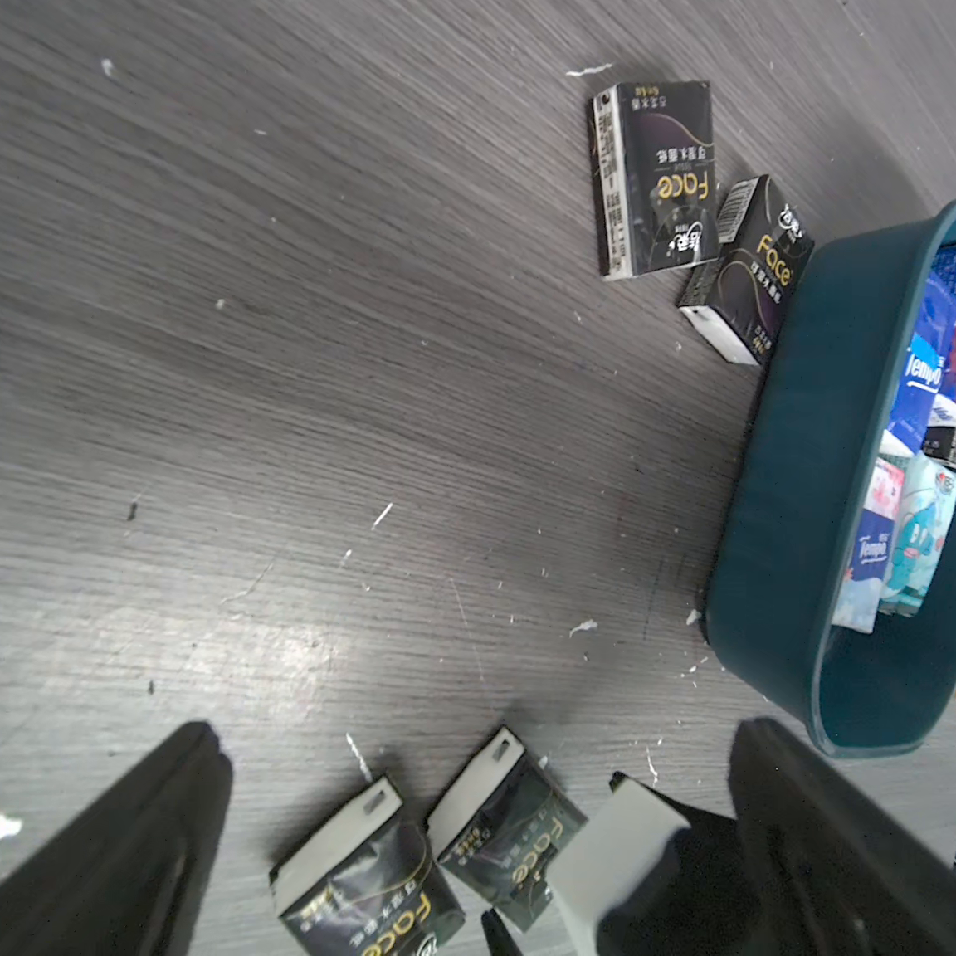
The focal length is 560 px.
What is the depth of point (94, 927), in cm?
6.7
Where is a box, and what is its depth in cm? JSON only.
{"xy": [650, 120], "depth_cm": 20.1}
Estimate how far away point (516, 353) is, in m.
0.21
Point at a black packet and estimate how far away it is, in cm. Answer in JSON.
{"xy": [363, 895], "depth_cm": 17.9}
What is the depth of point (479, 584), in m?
0.22
